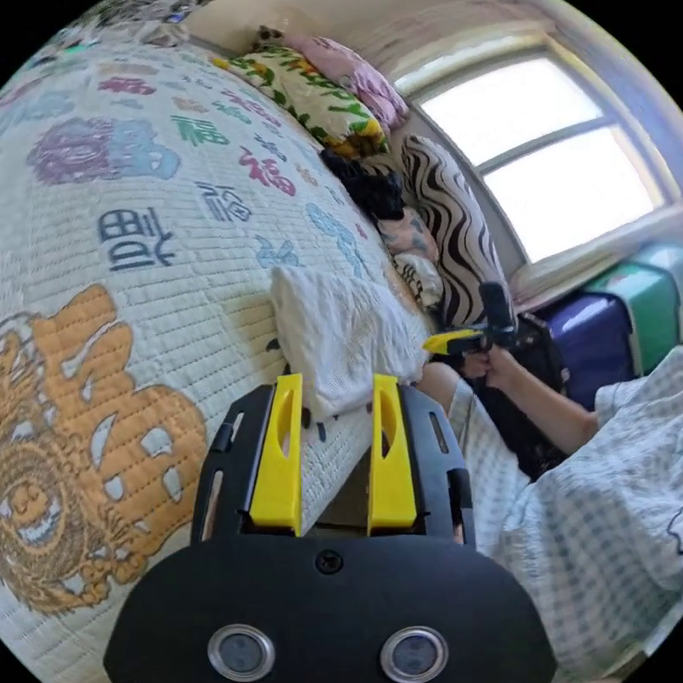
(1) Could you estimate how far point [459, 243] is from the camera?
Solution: Roughly 726 mm from the viewpoint.
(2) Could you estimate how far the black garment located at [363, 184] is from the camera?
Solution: Roughly 699 mm from the viewpoint.
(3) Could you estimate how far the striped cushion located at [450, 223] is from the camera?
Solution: Roughly 750 mm from the viewpoint.
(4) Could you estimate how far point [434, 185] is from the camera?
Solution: Roughly 800 mm from the viewpoint.
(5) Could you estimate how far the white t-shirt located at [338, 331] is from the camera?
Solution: Roughly 224 mm from the viewpoint.
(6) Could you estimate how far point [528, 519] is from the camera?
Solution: Roughly 158 mm from the viewpoint.
